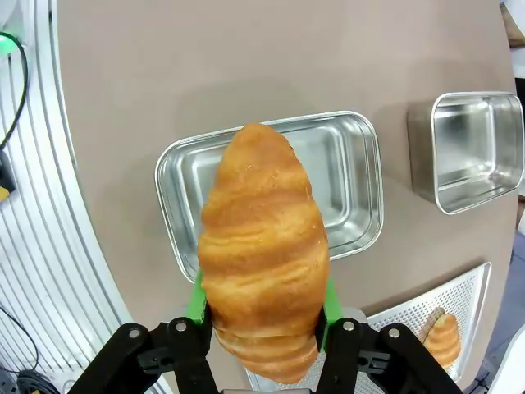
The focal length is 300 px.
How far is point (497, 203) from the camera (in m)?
0.36
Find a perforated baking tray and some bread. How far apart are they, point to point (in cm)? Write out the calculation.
Perforated baking tray: at (460, 297), depth ≈ 38.7 cm
Bread: at (263, 248), depth ≈ 10.6 cm
Gap across the image ≈ 34.5 cm
Depth gap = 38.7 − 10.6 = 28.1 cm
Total distance = √(gap across the image² + depth gap²) = √(34.5² + 28.1²) = 44.5 cm
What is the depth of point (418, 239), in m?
0.34
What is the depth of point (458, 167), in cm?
32.4
